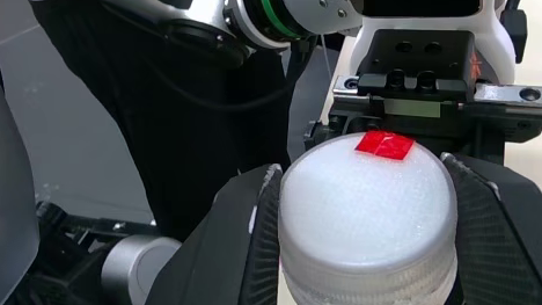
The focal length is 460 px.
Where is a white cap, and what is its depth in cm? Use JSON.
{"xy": [367, 220], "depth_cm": 8.6}
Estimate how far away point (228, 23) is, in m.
0.305
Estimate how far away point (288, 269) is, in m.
0.091
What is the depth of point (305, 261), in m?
0.084
